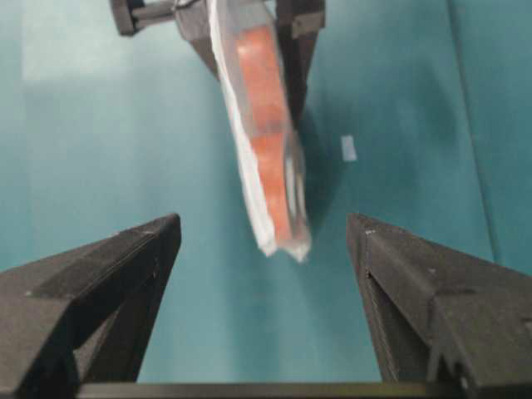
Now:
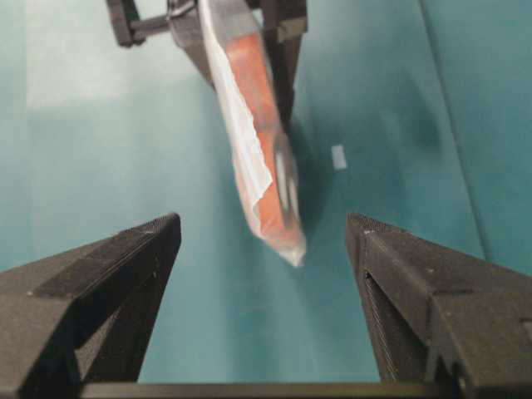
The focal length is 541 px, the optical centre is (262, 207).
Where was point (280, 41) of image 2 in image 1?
[294, 36]
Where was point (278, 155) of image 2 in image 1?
[288, 160]
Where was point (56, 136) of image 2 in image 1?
[54, 114]
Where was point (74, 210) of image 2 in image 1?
[73, 194]
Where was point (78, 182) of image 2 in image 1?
[77, 164]
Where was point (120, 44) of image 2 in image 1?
[121, 33]
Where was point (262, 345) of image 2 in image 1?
[264, 339]
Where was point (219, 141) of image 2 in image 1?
[225, 126]
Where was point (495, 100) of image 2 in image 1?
[515, 94]
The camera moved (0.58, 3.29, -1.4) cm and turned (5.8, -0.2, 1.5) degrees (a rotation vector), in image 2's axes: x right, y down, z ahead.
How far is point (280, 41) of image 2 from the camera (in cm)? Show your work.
In image 1: (294, 36)
Lens distortion: small
With the camera's turn undone = (294, 36) rotated by (-5.8, 0.2, -1.5) degrees = (291, 94)
Shift in y = 94 - 41 = 53 px
Pixels from centre = 94 - 207 = -113 px
Depth = (focal length * move down - pixels from centre * move ahead) / shift = (541 * 3.29 - (-113) * (-1.4)) / 53 = (1779.89 - 158.2) / 53 = 1621.69 / 53 = 30.6 cm
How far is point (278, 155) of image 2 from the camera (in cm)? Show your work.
In image 1: (288, 160)
Lens distortion: small
With the camera's turn undone = (288, 160) rotated by (-5.8, 0.2, -1.5) degrees = (289, 214)
Shift in y = 214 - 155 = 59 px
Pixels from centre = 214 - 207 = 7 px
Depth = (focal length * move down - pixels from centre * move ahead) / shift = (541 * 3.29 - 7 * (-1.4)) / 59 = (1779.89 - (-9.8)) / 59 = 1789.69 / 59 = 30.3 cm
